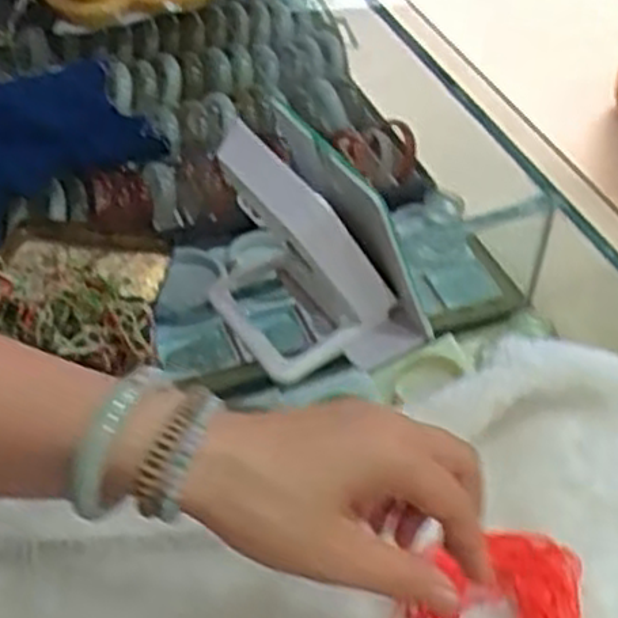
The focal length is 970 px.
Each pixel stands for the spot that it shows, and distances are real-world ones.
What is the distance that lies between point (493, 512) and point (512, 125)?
16.62 inches

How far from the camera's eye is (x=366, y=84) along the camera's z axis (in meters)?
1.02

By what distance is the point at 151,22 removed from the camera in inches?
38.43

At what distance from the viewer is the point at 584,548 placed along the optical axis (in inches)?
21.04

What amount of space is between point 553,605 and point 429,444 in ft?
0.45

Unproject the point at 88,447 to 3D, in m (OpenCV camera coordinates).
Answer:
(-0.088, 0.055, 0.406)

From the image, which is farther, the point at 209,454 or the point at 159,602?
the point at 159,602

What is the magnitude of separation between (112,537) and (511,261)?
17.06 inches

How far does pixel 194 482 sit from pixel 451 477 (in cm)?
11.2

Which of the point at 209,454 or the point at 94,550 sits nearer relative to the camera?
the point at 209,454

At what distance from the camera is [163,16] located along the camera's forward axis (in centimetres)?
98.8

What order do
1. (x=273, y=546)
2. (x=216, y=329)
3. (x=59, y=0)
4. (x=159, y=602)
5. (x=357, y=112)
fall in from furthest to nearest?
(x=357, y=112)
(x=59, y=0)
(x=216, y=329)
(x=159, y=602)
(x=273, y=546)

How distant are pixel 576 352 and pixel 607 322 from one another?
20.9 cm

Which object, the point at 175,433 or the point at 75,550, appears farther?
the point at 75,550

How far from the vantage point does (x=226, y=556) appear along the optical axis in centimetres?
53.6

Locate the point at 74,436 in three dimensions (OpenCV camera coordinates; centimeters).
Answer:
(-9.5, 5.1, 40.8)

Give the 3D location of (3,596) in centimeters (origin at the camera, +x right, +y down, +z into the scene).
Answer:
(-15.1, 14.1, 51.2)

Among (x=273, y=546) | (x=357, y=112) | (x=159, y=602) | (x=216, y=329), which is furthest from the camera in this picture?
(x=357, y=112)

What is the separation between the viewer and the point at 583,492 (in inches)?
22.07

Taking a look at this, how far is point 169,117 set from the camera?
0.92 meters

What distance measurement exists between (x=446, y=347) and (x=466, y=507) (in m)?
0.36

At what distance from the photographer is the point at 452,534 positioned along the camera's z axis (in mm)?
429

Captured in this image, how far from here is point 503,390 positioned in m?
0.59
